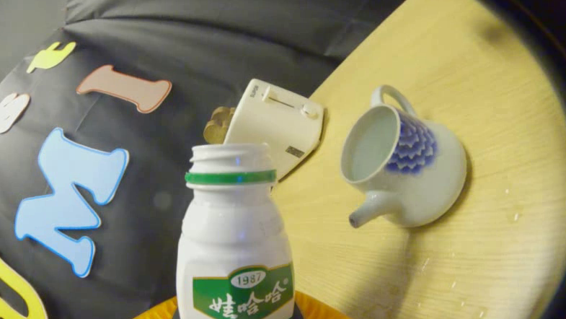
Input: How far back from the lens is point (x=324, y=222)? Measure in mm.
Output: roughly 304 millimeters
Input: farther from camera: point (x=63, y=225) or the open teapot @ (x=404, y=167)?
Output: point (x=63, y=225)
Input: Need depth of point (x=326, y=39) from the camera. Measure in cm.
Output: roughly 58.4 centimeters
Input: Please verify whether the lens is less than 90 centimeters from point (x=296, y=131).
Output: yes
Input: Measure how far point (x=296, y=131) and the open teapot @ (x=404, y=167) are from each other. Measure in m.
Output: roughly 0.281 meters
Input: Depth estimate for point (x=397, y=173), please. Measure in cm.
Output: roughly 12.8 centimeters
